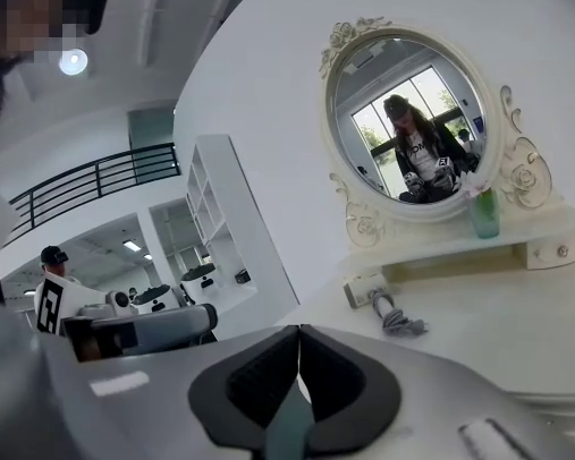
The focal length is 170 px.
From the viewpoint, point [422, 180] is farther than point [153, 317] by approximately 30.3 cm.
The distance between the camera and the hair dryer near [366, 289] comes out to 39.7 cm.
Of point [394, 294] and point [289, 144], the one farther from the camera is point [289, 144].
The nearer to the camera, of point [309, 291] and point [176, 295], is point [309, 291].
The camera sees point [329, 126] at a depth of 53.5 cm.
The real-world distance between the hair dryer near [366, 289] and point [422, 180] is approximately 34.7 cm.
